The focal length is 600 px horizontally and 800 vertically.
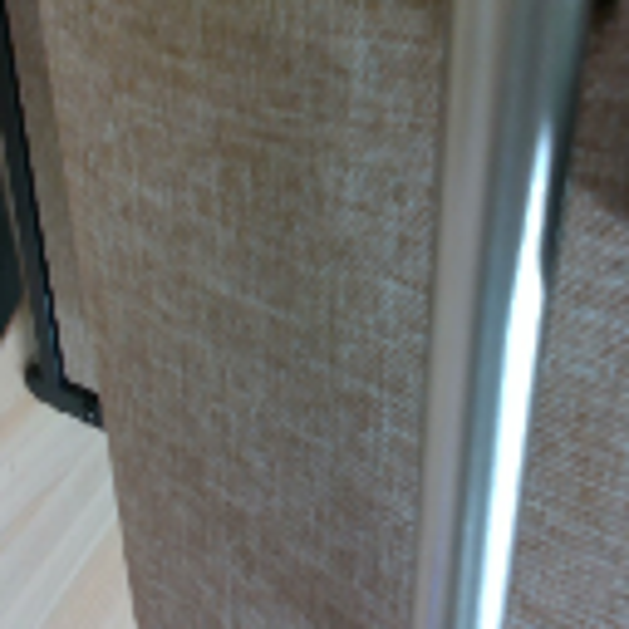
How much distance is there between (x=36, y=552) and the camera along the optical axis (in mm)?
407

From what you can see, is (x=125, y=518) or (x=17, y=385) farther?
(x=17, y=385)

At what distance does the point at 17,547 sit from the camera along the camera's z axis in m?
0.40

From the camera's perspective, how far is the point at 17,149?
359 mm

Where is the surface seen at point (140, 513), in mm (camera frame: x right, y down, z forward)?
(-46, 39, 159)

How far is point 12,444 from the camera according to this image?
412 mm

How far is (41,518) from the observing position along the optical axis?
1.355ft

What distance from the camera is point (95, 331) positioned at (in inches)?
5.63

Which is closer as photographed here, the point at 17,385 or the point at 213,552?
the point at 213,552

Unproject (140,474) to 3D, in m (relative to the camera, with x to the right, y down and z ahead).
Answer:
(-0.044, 0.030, 0.153)

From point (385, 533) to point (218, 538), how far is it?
47 mm

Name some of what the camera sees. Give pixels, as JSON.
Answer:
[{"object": "woven beige screen panel", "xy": [248, 297]}, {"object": "silver post", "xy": [503, 321]}]

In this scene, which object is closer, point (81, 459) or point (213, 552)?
point (213, 552)

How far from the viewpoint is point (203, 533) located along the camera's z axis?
14.8 cm

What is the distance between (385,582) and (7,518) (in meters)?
0.36

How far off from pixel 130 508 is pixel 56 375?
28.1 centimetres

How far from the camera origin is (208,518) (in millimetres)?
145

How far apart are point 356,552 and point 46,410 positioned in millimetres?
359
